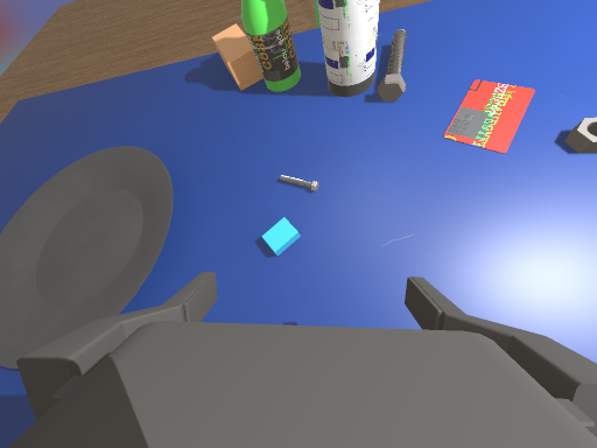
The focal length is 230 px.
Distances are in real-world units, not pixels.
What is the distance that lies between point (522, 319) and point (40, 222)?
0.531 meters

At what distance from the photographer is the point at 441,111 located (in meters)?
0.247

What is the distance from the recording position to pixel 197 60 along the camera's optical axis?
409mm

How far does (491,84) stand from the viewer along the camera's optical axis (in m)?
0.244

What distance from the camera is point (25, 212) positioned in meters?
0.315

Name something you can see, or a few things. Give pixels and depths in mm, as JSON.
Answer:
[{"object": "nut", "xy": [582, 138], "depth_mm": 191}, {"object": "block", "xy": [281, 236], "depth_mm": 218}, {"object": "bottle", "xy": [272, 42], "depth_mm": 267}, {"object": "bolt", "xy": [301, 182], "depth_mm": 243}, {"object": "plate", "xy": [81, 246], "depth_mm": 286}, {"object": "card", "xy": [490, 116], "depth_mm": 230}]

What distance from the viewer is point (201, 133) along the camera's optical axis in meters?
0.325

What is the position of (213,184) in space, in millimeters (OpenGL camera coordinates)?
(-102, 47, -281)

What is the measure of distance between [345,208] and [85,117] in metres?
0.505

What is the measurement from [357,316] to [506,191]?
0.544 feet

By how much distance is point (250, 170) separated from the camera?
0.276 meters

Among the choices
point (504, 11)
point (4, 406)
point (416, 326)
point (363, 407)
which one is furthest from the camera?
point (504, 11)

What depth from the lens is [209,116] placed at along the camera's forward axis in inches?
13.27

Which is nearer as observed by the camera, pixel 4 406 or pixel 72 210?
pixel 4 406

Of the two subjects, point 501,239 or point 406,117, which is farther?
point 406,117

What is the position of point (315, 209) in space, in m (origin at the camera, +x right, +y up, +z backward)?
(0.017, 0.015, -0.235)

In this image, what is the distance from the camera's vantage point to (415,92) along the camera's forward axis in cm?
26.5

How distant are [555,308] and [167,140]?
44.5 cm
